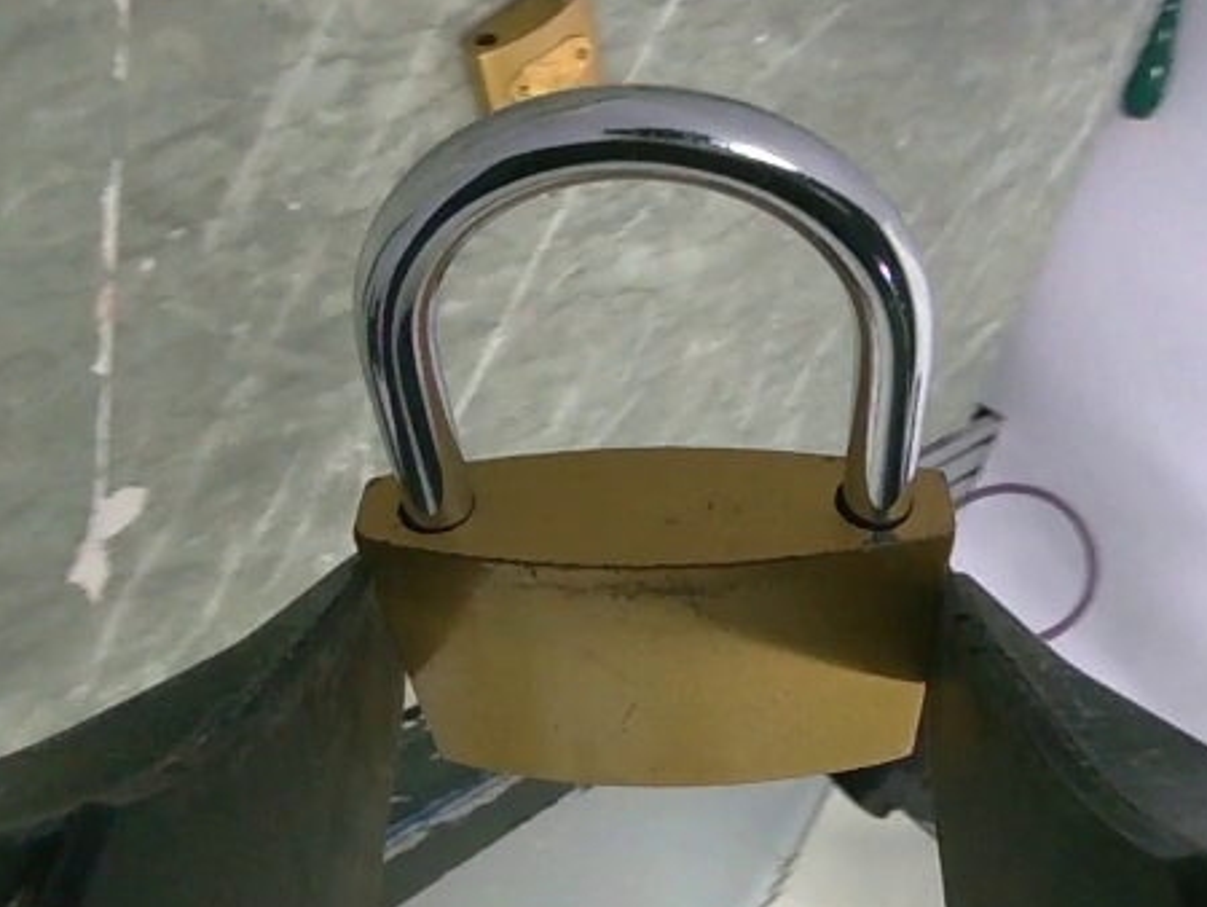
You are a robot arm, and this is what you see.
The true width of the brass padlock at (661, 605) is 5 centimetres.
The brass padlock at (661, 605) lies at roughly 12 centimetres from the camera.
